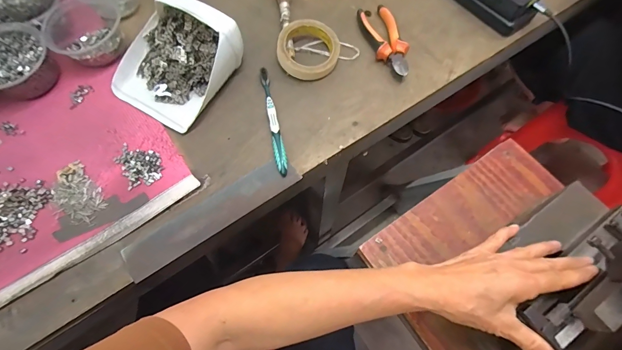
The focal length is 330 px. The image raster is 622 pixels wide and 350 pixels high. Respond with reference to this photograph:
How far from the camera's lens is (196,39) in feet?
1.60

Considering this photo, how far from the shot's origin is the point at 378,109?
0.50 metres

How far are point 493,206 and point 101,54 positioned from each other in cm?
62.9

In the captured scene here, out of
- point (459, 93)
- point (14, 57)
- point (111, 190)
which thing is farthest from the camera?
point (459, 93)

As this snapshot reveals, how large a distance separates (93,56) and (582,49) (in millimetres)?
984

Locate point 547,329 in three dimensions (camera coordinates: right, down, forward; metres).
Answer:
(0.213, 0.139, 0.307)

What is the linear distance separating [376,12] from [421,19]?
3.08 inches

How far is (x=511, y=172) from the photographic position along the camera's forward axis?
1.653 ft

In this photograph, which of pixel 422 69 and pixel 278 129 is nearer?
pixel 278 129

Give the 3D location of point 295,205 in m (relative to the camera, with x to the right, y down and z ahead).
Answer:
(-0.046, 0.090, 0.974)

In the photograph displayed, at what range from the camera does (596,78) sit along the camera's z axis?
2.466 feet

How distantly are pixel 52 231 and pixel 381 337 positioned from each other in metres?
0.91

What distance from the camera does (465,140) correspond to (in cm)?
125.6

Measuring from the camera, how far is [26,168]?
46.3 centimetres

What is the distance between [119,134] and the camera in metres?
0.48

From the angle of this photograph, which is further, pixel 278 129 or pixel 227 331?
pixel 278 129

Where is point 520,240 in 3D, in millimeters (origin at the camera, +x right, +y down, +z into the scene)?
(240, 74, 388)

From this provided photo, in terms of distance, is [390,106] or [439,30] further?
[439,30]

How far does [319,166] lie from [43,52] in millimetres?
427

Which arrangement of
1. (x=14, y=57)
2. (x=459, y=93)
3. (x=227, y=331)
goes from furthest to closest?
(x=459, y=93), (x=14, y=57), (x=227, y=331)

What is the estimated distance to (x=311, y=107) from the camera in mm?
509

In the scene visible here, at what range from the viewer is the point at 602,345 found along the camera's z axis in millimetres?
327

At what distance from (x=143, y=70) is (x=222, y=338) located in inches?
16.04
